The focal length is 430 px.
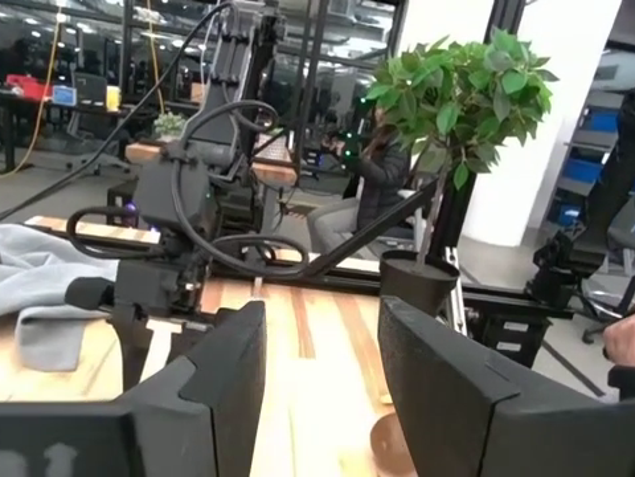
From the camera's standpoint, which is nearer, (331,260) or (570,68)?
(331,260)

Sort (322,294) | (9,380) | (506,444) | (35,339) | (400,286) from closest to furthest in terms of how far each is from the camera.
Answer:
(506,444)
(9,380)
(35,339)
(400,286)
(322,294)

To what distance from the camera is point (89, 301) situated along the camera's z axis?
0.376 m

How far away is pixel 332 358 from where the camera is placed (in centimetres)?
55.7

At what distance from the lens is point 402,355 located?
90 mm

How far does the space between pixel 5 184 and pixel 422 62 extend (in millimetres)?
4407

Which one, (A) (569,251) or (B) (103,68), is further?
(B) (103,68)

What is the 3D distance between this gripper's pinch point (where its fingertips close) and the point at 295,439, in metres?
0.343

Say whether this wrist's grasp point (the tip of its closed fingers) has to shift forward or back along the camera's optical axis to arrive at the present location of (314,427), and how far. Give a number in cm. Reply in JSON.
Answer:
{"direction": "forward", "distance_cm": 31.6}

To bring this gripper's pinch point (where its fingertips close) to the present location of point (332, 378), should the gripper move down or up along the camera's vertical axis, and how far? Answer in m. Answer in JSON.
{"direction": "down", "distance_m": 0.147}

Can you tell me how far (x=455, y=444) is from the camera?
70mm

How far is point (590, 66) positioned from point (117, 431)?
17.432 ft

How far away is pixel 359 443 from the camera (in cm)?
42.0

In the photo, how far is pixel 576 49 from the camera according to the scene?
426.8cm

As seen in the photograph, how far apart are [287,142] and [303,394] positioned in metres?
1.893

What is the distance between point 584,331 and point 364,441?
3354 mm

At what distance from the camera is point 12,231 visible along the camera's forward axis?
0.642 m

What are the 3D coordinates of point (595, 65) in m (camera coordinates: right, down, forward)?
(2.662, -1.659, 4.342)

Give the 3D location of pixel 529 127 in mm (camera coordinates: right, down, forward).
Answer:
(270, -141, 571)

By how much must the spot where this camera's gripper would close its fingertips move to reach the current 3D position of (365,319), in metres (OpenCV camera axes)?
(0.074, 0.108, 0.574)

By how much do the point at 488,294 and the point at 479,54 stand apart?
463 mm

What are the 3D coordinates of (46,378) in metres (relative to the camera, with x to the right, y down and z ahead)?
(-0.273, 0.141, 0.406)

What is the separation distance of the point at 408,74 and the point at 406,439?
1.782ft

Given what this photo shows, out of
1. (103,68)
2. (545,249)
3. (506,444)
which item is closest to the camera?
(506,444)

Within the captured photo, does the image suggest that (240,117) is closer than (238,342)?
No

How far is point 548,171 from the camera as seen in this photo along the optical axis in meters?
5.041

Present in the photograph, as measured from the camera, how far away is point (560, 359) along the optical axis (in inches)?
106.12
